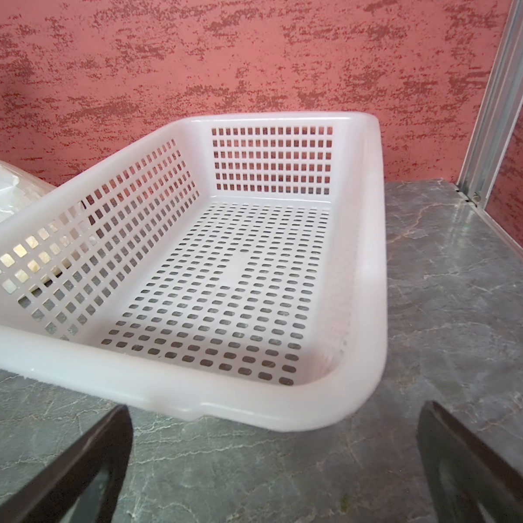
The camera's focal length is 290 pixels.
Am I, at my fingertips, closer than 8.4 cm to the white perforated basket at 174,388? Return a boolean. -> true
